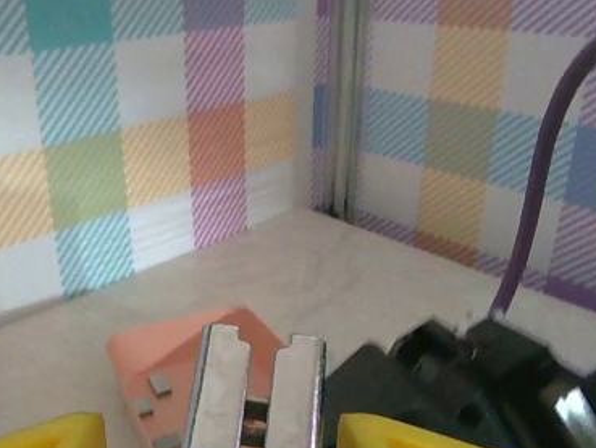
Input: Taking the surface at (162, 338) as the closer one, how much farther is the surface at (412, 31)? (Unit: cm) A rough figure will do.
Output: The surface at (412, 31) is 26 cm farther back.
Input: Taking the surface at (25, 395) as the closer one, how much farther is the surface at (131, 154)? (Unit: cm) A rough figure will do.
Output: The surface at (131, 154) is 16 cm farther back.
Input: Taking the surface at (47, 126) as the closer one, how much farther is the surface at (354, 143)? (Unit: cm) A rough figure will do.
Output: The surface at (354, 143) is 32 cm farther back.
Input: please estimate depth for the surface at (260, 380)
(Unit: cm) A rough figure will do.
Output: Around 50 cm.
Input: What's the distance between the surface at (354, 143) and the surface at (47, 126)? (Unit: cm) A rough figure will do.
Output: Roughly 45 cm.
